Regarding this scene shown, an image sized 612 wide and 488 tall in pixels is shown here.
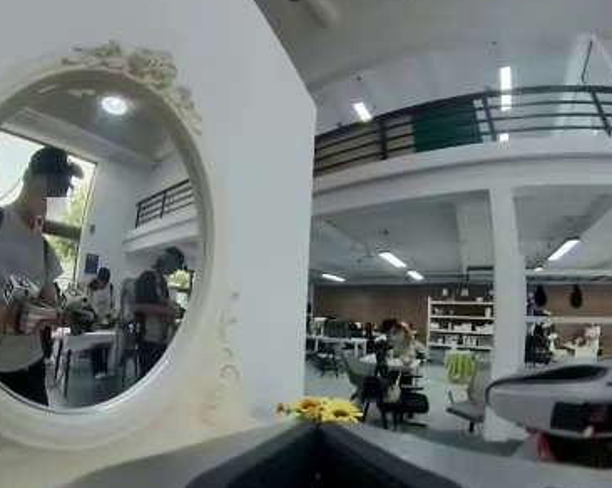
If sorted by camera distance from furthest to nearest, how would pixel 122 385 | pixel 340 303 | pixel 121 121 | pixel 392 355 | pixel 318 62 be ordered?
pixel 340 303
pixel 318 62
pixel 392 355
pixel 121 121
pixel 122 385

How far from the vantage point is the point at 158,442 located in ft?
1.10

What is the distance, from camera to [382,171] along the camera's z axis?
2778 millimetres

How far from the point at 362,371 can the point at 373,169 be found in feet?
7.16

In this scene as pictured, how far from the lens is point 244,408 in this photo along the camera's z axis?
52.7 centimetres

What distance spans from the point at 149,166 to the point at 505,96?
367.0 centimetres

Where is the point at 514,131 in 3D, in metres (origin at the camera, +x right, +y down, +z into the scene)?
(2.277, -1.382, 2.296)

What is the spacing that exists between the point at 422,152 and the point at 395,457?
2.97 metres

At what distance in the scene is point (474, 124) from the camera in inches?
97.61

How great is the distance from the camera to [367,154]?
3.19m

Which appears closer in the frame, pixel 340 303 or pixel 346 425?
pixel 346 425

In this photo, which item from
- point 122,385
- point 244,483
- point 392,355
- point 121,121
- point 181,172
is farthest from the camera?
point 392,355

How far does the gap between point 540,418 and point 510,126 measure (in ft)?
11.34

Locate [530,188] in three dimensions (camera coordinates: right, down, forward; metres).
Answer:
(2.079, -0.626, 1.904)

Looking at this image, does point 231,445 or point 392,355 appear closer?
point 231,445

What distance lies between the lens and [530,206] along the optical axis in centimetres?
248.4

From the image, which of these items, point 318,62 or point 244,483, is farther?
point 318,62

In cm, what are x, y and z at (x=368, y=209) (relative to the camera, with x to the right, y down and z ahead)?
(75.5, -43.0, 304.5)

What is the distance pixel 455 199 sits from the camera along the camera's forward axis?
2.44 m

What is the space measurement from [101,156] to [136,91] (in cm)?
14.0

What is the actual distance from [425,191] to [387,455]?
109.92 inches

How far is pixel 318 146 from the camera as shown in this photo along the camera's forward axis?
143.89 inches

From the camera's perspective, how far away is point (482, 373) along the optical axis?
218.0cm
